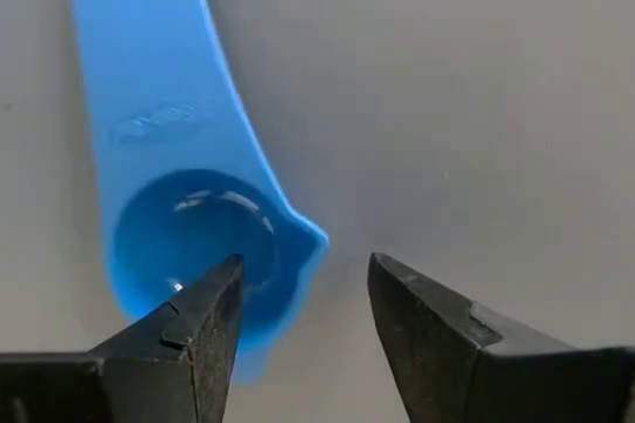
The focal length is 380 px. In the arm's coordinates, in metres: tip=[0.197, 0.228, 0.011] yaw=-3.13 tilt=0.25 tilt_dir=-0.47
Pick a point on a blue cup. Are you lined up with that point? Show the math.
Blue cup: at (195, 207)
Going straight down, the gripper lands at: (322, 262)
Gap right in the image ≈ -0.040 m
Gap up in the image ≈ 0.015 m
Image right, in the arm's axes = (cos(yaw), sin(yaw)) = (cos(-3.13), sin(-3.13)) = (-1.000, -0.012)
Image up, in the arm's axes = (-sin(yaw), cos(yaw)) = (0.012, -1.000)
Move = gap right · image right + gap up · image up = -0.040 · (-1.000, -0.012) + 0.015 · (0.012, -1.000) = (0.040, -0.015) m
Goal = tip + move = (0.197, 0.228) + (0.040, -0.015) = (0.237, 0.213) m
Distance to move = √(0.040² + (-0.015)²) = 0.043 m
Lined up (within 0.02 m)? 0.043 ≥ 0.02, so no
